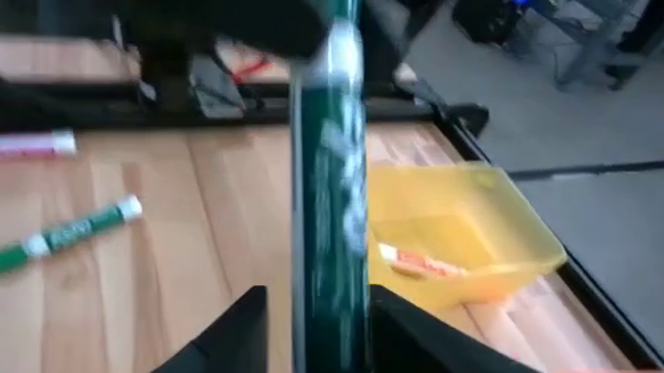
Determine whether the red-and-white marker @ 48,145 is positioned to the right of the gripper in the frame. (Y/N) N
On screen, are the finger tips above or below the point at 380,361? above
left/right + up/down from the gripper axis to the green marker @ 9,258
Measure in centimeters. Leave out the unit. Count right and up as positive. (-21.9, -7.6)
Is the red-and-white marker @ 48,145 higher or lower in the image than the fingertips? higher
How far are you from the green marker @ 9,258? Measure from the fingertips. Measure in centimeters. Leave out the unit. 30.8
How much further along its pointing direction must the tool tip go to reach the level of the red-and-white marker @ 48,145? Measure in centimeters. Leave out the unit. 32.4
